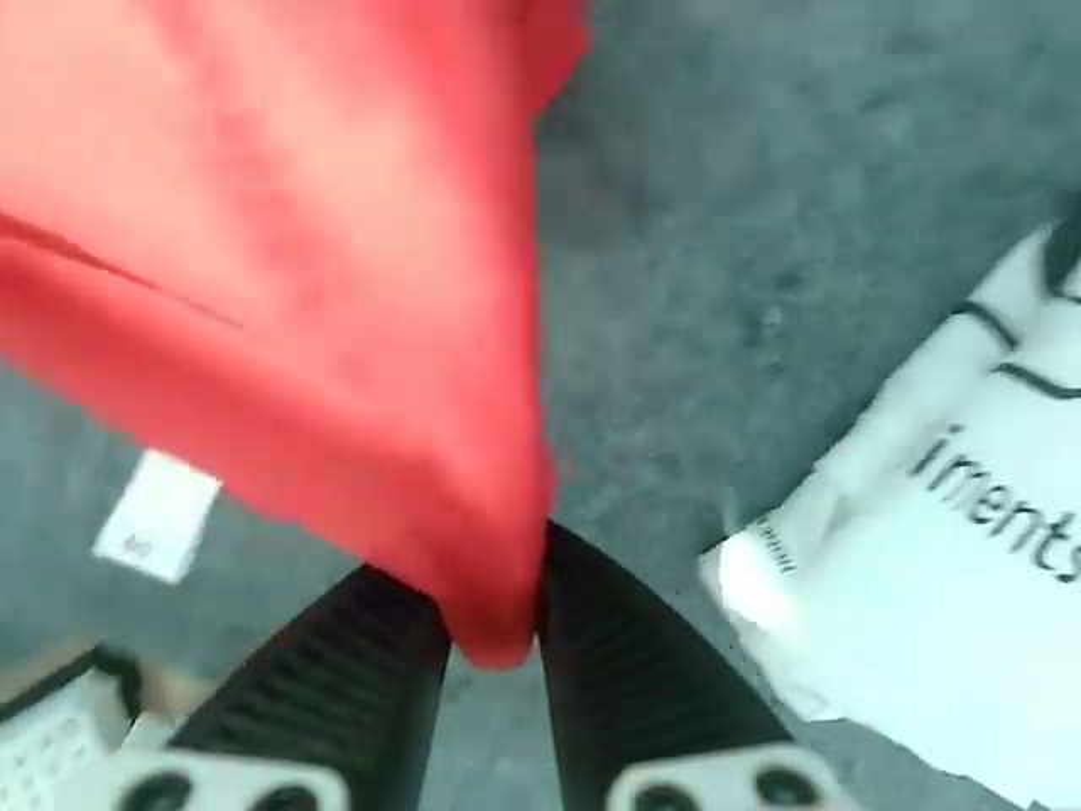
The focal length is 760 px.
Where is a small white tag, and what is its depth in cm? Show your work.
Position in the image: (152, 533)
Endpoints: (119, 500), (202, 533)
Size in pixels = √((202 - 119)² + (533 - 500)²) = 89 px
Real size ≈ 2.5 cm
Distance = focal length · real size / size in pixels = 760 · 2.5 / 89 = 21.3 cm
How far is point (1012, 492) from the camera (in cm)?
20.8
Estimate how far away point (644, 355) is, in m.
0.213
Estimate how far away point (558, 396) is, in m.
0.216
